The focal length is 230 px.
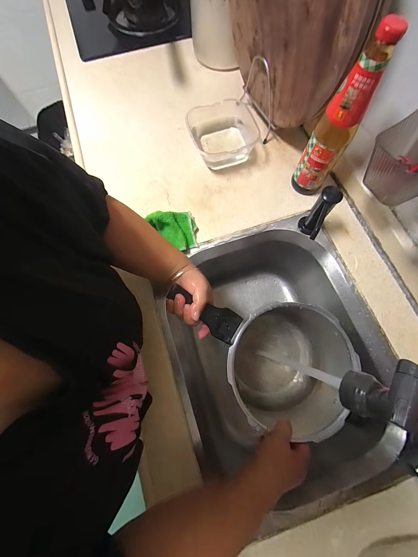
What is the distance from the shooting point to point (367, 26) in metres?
0.303

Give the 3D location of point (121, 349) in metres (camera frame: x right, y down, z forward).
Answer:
(-0.096, 0.078, 0.248)

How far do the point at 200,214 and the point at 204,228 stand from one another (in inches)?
1.42

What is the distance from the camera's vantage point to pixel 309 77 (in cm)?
41.9

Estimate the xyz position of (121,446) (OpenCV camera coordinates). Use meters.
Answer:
(-0.087, 0.167, 0.225)

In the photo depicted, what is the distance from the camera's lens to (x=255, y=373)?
1.615ft

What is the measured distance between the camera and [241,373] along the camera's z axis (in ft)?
1.605

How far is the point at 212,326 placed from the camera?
15.08 inches

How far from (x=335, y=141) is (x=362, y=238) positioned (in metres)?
0.214

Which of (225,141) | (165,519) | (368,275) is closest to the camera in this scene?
(165,519)

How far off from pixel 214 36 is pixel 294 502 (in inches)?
40.67

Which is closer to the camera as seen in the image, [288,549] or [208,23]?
[288,549]

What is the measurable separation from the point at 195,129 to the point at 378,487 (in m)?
0.779

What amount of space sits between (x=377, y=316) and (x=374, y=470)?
259 millimetres

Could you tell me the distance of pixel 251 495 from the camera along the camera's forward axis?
270mm

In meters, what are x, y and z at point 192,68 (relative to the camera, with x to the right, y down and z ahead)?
(-0.052, -0.649, 0.697)

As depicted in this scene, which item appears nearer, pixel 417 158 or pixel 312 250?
pixel 417 158

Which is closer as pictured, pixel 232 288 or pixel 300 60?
pixel 300 60

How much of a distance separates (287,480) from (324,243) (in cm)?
42.1

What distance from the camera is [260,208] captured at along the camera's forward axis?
51.8 cm

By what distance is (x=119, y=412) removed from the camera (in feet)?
0.752

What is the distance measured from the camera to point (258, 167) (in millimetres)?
561

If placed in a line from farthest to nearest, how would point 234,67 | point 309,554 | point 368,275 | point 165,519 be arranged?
point 234,67 → point 368,275 → point 309,554 → point 165,519
